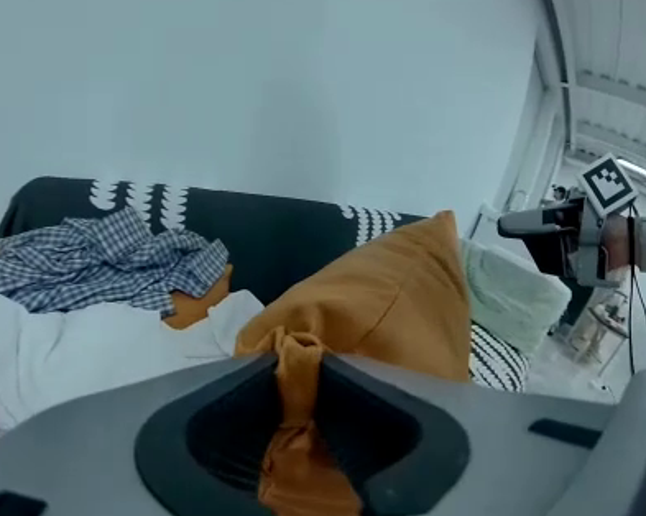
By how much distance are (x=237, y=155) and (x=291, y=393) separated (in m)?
0.53

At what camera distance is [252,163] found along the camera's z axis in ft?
1.76

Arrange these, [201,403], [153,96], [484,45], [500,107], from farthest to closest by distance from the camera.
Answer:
[500,107]
[484,45]
[153,96]
[201,403]

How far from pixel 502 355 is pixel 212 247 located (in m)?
1.08

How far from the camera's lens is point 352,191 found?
0.76 meters

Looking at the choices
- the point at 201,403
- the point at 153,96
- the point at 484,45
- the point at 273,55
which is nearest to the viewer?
the point at 201,403

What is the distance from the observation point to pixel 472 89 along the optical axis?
3.007ft

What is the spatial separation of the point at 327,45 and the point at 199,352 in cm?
72.2

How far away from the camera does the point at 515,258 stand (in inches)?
37.26

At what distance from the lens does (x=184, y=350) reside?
1.066 ft

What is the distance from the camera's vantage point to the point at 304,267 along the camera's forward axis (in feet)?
2.15

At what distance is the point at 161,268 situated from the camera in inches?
14.74

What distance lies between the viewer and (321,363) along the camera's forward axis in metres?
0.10

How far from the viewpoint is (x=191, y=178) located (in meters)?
0.47

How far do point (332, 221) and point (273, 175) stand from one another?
0.21m

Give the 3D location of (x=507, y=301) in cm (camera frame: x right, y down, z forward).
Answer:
(77.3, 19.4, 93.3)

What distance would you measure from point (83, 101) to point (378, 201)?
2.829 feet

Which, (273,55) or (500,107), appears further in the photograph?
(500,107)

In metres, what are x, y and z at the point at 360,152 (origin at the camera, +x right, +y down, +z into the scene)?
(0.119, -0.319, 0.708)

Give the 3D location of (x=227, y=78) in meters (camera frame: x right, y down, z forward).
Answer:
(-0.192, -0.373, 0.412)

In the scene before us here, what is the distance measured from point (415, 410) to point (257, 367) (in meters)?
0.06

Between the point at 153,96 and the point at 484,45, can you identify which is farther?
the point at 484,45
